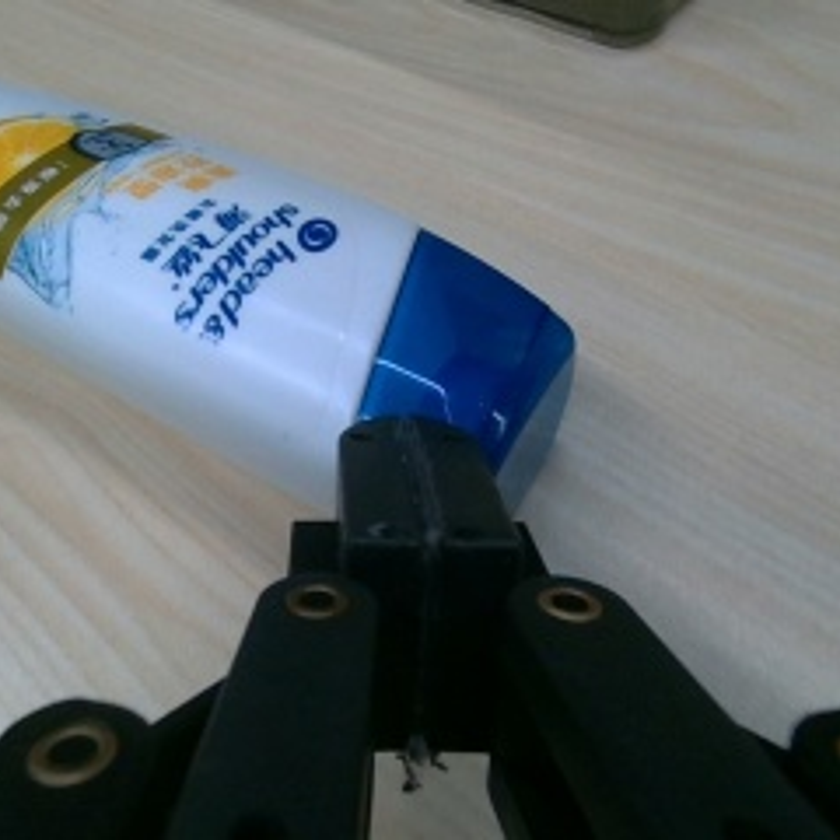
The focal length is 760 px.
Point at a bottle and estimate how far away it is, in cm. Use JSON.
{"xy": [225, 288], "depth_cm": 12.3}
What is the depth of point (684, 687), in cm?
5.8
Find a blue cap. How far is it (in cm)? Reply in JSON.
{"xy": [470, 365], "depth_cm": 10.3}
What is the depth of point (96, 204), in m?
0.13
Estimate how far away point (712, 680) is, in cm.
11.7
